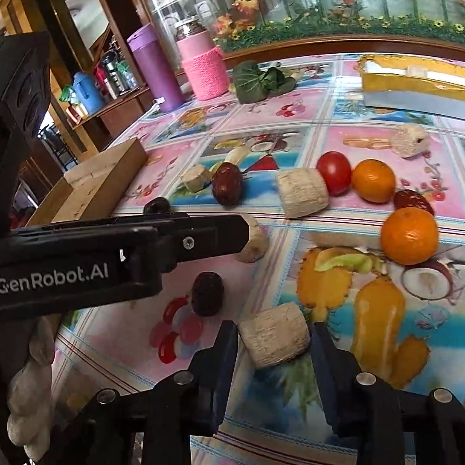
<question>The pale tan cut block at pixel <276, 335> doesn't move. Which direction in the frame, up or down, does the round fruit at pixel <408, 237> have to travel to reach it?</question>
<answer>Down.</answer>
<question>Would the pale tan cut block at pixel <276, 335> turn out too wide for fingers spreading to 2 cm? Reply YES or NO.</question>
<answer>YES.</answer>
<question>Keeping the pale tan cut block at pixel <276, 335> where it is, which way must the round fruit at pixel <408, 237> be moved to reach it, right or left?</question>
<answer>Left.</answer>
